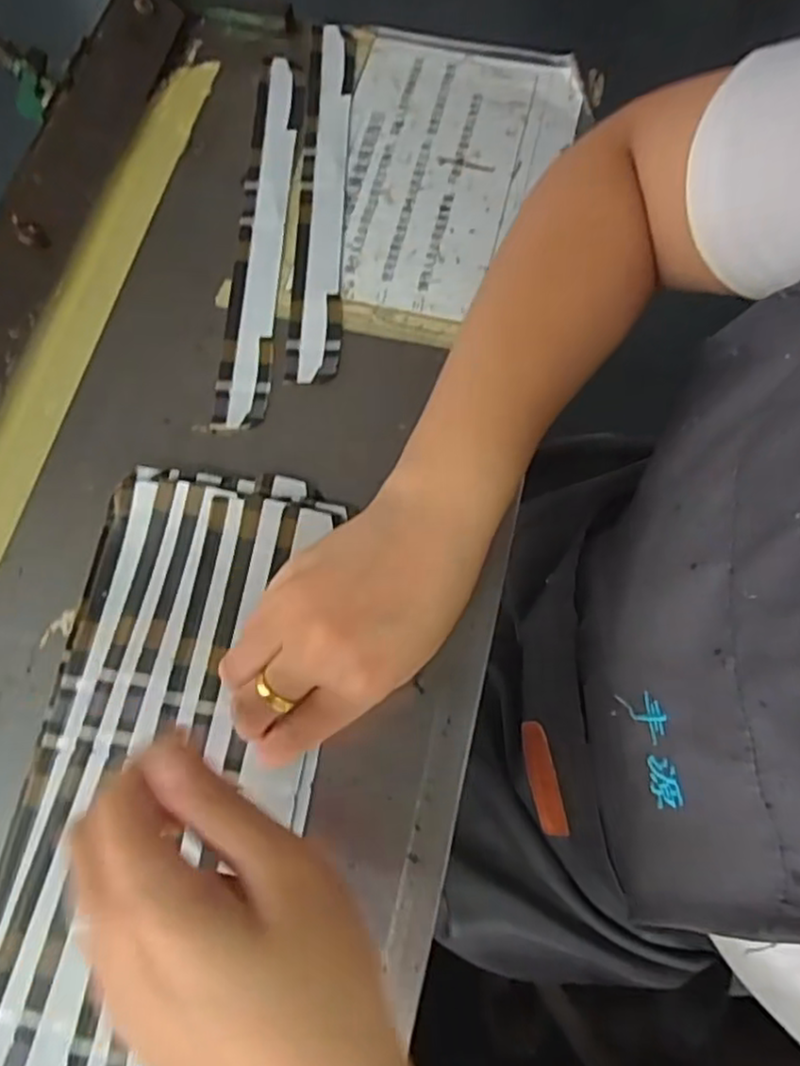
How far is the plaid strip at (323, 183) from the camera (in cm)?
42.2
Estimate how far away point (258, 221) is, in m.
0.408
